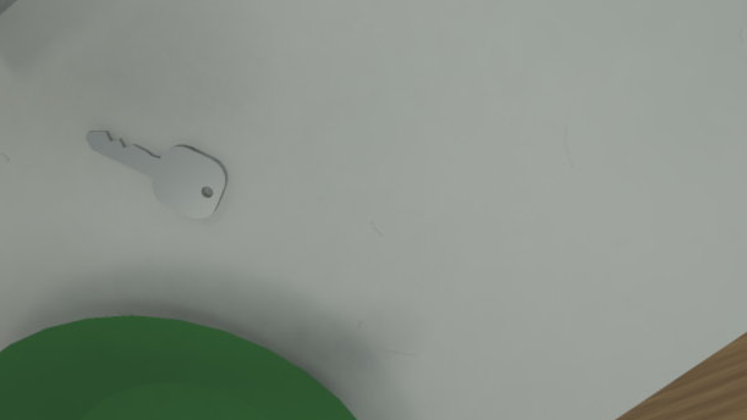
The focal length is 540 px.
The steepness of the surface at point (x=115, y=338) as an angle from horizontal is 26°.
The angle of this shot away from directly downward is 19°.
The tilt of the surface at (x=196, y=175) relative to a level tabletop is 0°.
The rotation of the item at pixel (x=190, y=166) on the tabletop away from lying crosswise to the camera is 25°.
